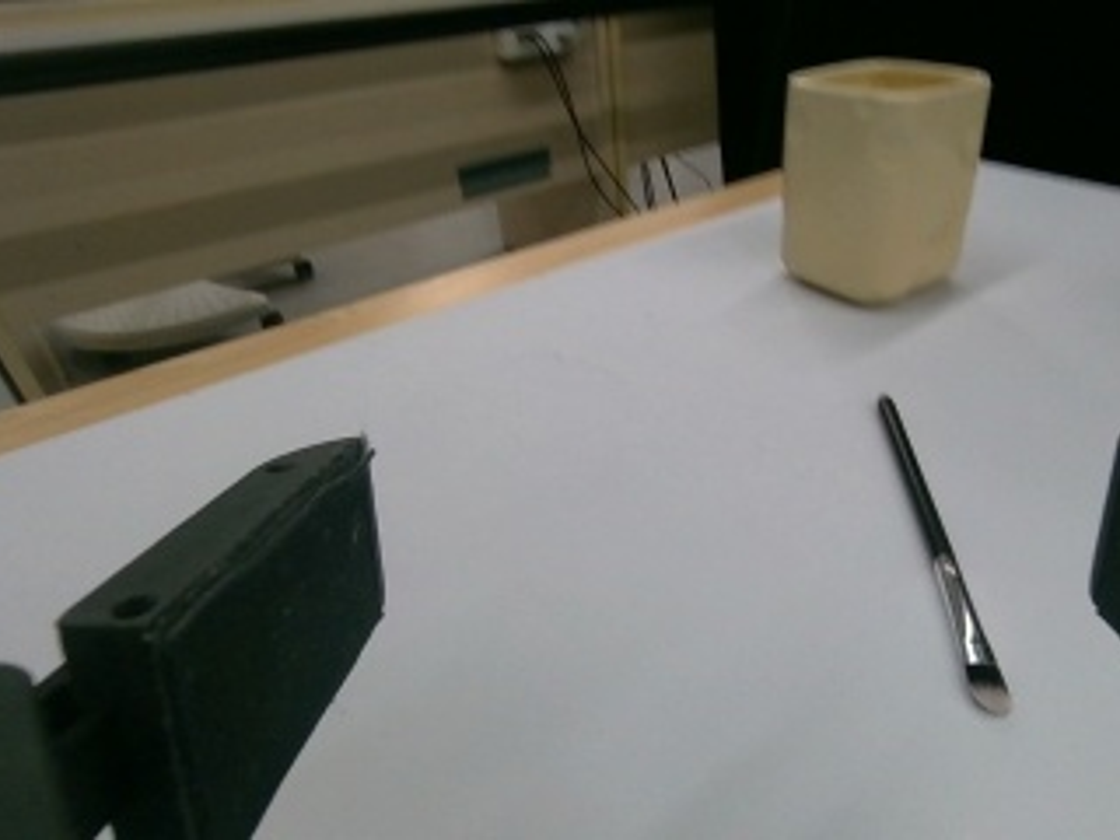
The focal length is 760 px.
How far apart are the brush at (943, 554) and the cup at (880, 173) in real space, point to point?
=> Around 20 cm, point to point.
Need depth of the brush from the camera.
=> Looks like 25 cm.
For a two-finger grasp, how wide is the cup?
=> It's about 10 cm across.
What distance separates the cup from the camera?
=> The cup sits about 37 cm away.
